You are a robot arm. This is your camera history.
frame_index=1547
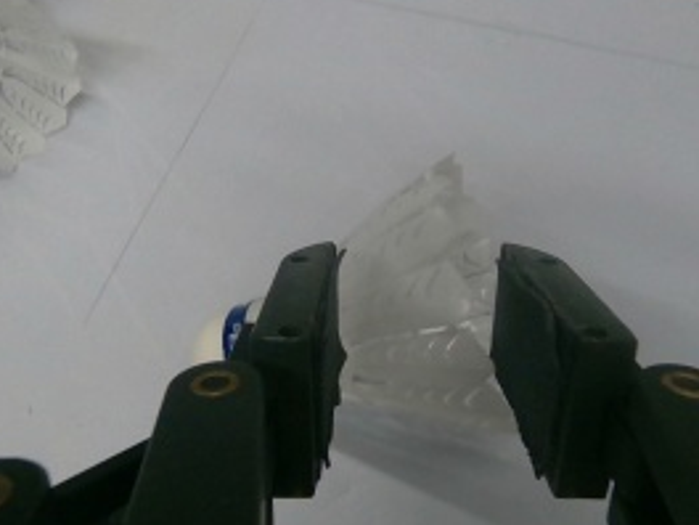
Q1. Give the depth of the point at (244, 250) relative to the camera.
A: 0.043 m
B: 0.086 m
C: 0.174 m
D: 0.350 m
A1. C

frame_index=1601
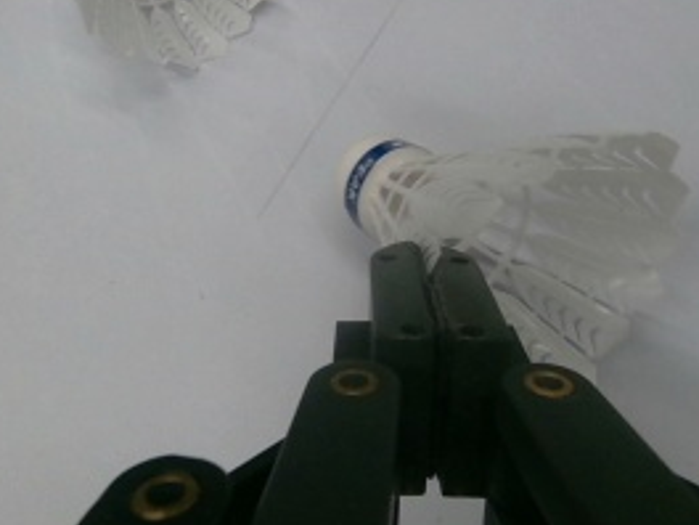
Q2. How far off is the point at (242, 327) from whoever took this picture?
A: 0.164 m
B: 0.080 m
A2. A

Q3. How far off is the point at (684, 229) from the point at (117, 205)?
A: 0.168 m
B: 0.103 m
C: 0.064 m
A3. A

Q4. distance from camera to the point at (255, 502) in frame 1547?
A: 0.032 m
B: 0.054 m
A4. B

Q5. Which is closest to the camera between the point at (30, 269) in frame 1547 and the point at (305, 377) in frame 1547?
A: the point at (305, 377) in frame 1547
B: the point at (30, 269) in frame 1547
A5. A

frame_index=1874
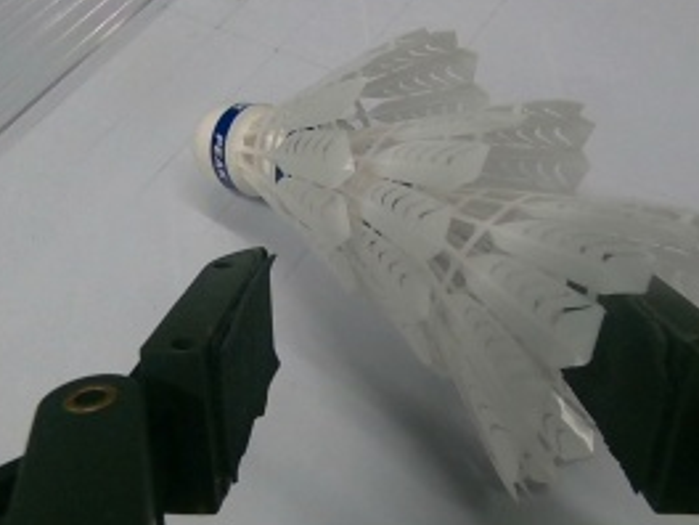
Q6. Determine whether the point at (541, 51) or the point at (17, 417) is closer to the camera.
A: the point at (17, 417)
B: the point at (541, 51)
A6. A

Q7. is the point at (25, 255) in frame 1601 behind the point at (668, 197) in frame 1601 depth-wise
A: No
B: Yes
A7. B

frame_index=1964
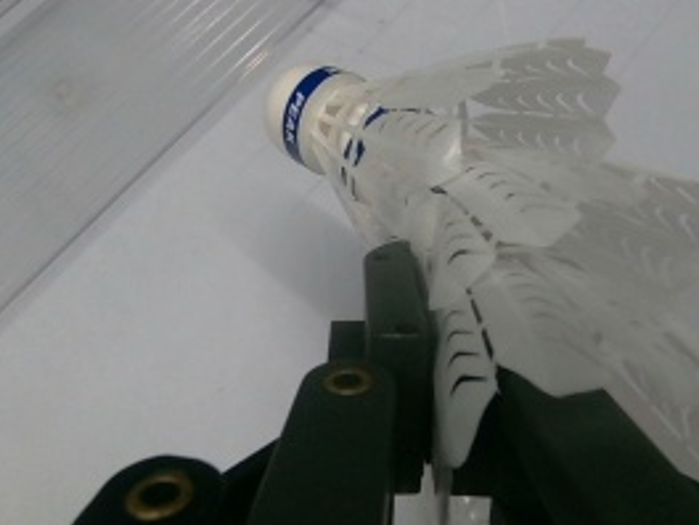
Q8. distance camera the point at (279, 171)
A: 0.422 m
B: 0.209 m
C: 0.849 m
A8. B

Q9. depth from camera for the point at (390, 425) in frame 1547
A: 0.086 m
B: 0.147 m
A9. B

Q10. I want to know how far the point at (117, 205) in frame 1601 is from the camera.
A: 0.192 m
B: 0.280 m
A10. A

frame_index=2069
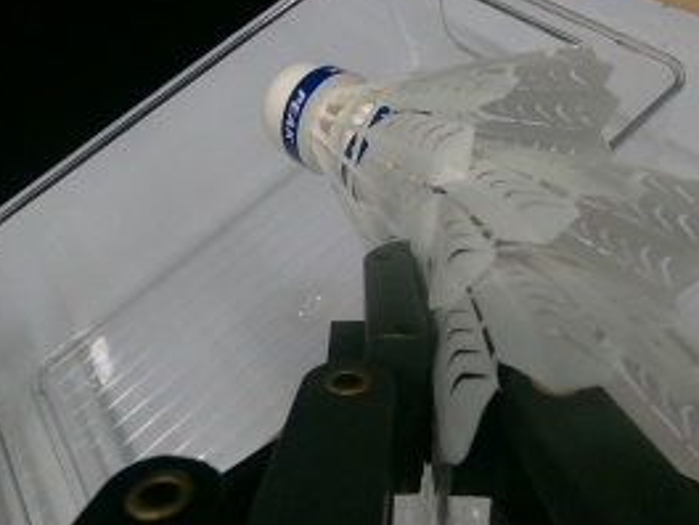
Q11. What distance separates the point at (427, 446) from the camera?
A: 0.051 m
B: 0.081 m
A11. B

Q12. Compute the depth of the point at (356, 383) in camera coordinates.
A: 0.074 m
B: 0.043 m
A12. A

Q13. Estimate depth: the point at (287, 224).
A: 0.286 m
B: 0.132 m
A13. A

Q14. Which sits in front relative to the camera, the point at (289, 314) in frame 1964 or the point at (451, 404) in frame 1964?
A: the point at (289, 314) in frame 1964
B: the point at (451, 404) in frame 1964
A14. B

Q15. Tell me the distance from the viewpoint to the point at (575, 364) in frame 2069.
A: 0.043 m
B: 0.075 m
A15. B

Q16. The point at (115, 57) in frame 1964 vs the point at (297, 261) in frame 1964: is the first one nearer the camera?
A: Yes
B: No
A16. B

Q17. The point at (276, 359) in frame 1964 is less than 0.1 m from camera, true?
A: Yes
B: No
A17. B

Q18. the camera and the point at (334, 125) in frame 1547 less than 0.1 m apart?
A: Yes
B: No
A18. B

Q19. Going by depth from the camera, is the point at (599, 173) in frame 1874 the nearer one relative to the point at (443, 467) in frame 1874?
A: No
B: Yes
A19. A

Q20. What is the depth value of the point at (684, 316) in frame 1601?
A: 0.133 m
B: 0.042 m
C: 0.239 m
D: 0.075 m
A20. A

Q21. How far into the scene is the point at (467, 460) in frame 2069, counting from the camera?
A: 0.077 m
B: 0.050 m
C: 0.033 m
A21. A

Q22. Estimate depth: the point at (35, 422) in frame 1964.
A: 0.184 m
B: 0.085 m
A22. A

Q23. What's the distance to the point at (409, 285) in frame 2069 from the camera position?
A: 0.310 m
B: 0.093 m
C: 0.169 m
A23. B

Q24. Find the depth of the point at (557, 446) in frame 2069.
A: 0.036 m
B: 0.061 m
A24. B

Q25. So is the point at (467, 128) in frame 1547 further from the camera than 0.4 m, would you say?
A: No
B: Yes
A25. A

